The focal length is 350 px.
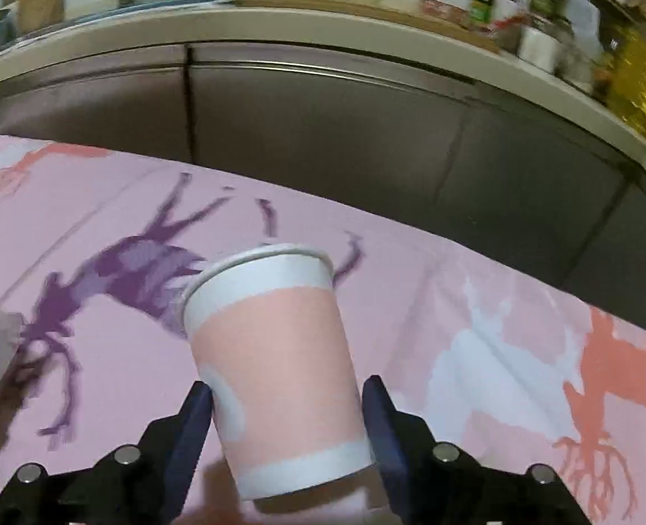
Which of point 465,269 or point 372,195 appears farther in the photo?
point 372,195

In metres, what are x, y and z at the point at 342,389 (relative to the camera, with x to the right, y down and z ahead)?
(0.007, 0.040, 0.104)

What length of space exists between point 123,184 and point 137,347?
17.3 cm

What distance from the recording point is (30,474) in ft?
0.159

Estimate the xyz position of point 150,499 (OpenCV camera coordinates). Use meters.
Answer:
(-0.038, 0.053, 0.057)

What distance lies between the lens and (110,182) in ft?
0.877

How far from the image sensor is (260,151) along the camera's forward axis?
48.0 cm

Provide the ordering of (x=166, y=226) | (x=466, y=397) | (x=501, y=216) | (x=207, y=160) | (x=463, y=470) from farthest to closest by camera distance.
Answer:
(x=501, y=216), (x=207, y=160), (x=166, y=226), (x=466, y=397), (x=463, y=470)

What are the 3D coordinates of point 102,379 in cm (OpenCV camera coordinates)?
(-11.6, 6.0, 14.8)

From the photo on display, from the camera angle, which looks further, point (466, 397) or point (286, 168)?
point (286, 168)

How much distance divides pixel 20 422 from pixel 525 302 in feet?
1.108

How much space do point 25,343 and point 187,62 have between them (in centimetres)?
39.1

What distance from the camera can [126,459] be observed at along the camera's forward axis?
6.3cm

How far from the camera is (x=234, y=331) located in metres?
0.102

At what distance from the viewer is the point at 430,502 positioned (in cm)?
6.4

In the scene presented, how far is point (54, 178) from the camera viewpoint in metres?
0.271

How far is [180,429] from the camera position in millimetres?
80

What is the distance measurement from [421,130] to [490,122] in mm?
108

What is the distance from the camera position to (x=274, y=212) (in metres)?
0.255

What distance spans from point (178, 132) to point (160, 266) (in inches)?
12.75

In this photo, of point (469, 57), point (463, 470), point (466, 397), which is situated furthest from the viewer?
point (469, 57)

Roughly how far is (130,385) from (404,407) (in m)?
0.142
